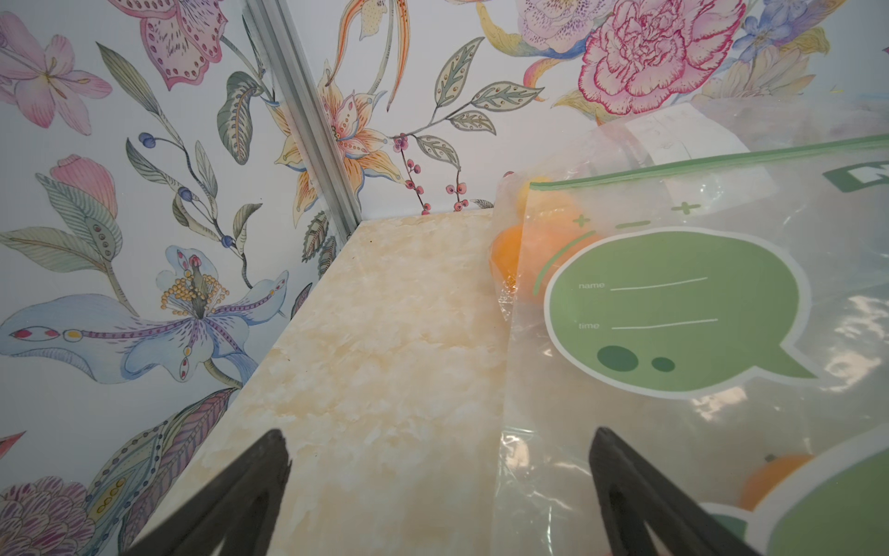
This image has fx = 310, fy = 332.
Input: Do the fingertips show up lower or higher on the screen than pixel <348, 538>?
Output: higher
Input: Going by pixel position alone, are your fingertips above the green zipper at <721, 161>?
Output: no
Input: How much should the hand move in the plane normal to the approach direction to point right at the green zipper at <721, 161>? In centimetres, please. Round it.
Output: right by 18, up by 6
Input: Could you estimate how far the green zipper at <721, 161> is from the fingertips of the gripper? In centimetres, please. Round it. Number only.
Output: 24
